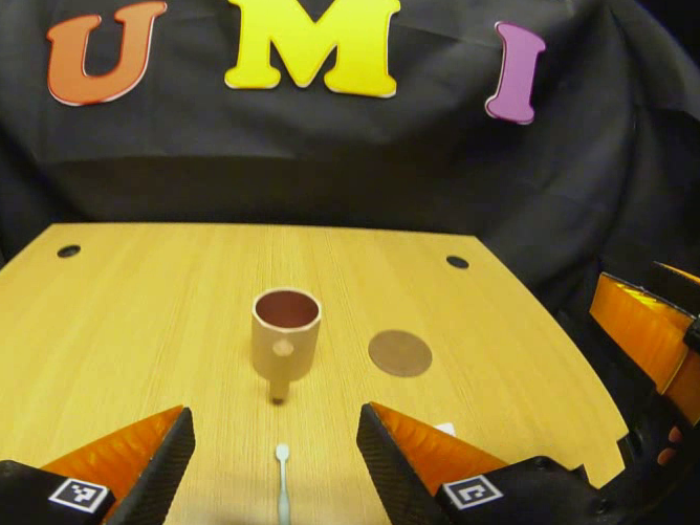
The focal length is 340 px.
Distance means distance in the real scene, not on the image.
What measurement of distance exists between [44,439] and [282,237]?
1.887 ft

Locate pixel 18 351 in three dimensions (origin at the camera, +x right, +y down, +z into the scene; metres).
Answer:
(-0.419, 0.130, 0.257)

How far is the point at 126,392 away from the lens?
277 millimetres

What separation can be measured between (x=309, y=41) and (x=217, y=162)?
33.9 centimetres

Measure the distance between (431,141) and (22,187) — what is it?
94.2 centimetres

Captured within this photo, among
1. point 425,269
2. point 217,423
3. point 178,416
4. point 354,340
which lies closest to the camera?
point 178,416

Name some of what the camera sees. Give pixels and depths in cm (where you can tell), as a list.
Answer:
- wooden desktop [114, 333]: 34.6 cm
- toothbrush [283, 511]: 20.8 cm
- mug [285, 329]
- round brown coaster [399, 352]: 42.6 cm

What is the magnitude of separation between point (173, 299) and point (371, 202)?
477 millimetres

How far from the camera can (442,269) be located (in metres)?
0.654

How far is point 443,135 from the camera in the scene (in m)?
0.661

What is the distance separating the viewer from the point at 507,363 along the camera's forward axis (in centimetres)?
43.5

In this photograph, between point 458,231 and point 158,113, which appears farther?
point 458,231

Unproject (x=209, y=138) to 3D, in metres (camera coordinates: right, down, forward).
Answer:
(-0.266, -0.284, 0.580)

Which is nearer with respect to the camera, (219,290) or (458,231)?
(219,290)

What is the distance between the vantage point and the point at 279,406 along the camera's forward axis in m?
0.319

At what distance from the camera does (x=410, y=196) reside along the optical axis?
740 mm

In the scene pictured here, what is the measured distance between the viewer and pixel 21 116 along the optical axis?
1.292ft

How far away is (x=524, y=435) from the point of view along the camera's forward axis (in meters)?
0.314
